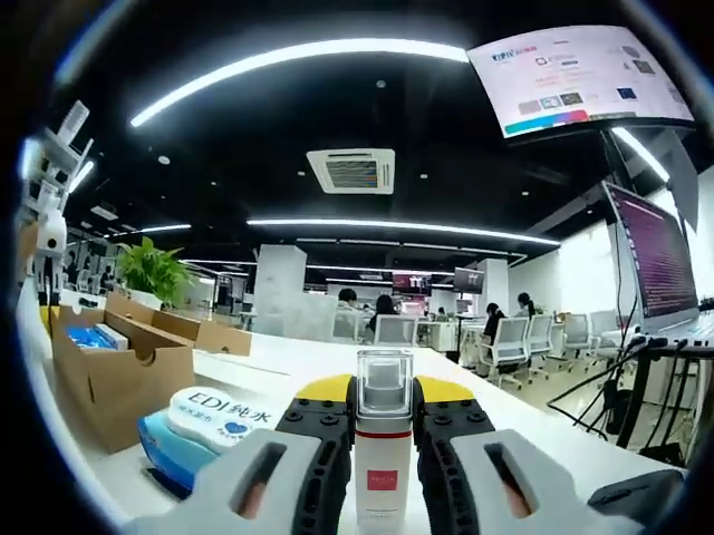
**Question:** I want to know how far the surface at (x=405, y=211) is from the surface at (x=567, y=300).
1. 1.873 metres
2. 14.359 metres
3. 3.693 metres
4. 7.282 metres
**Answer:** 3

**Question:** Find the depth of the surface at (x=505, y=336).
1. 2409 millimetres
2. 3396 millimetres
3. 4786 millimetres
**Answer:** 1

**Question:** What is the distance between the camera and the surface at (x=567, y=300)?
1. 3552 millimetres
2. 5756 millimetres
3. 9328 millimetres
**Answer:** 1

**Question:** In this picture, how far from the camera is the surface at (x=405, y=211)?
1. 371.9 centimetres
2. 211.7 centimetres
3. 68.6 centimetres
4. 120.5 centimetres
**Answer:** 1

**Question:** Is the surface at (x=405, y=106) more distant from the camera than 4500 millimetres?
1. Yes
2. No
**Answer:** 2

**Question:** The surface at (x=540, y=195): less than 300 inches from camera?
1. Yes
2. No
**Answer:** 1

